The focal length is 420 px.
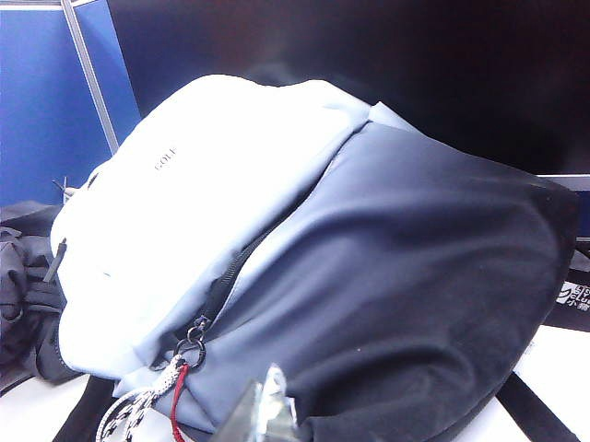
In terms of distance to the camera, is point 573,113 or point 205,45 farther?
point 205,45

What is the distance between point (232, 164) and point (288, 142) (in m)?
0.054

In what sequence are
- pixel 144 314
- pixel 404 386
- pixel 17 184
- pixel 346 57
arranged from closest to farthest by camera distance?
pixel 404 386 → pixel 144 314 → pixel 346 57 → pixel 17 184

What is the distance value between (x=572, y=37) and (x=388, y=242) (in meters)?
0.247

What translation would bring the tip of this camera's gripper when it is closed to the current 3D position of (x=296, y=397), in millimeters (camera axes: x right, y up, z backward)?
(7, -70, -158)

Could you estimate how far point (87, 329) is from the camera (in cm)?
34.6

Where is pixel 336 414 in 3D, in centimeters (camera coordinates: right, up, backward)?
(2.0, -11.0, -23.8)

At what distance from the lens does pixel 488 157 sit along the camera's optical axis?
0.428 m

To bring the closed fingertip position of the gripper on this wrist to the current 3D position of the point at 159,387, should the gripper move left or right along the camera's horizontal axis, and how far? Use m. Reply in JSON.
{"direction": "left", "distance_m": 0.090}

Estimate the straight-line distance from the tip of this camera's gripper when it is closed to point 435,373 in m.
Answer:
0.177

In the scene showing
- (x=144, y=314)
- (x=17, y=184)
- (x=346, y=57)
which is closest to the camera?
(x=144, y=314)

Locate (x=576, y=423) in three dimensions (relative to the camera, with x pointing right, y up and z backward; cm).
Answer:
(20.8, -15.3, -31.3)

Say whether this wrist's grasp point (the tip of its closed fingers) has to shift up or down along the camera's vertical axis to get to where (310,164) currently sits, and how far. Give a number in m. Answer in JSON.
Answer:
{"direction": "up", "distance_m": 0.085}

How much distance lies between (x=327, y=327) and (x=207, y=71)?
385mm

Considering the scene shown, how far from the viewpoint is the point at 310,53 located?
1.519 feet

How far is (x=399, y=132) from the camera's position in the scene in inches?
14.71

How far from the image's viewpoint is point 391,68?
43.1 centimetres

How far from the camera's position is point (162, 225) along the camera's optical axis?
1.188 ft

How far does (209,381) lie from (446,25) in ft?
1.214

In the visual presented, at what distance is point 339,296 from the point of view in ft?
0.967

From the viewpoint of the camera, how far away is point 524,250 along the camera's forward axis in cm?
28.9

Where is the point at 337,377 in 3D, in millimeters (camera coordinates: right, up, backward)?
(23, -94, -252)

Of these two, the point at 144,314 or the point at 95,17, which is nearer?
the point at 144,314

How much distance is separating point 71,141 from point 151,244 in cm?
52.2

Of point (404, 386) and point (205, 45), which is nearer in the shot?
point (404, 386)

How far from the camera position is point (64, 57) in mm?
748

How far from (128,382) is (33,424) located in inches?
7.50
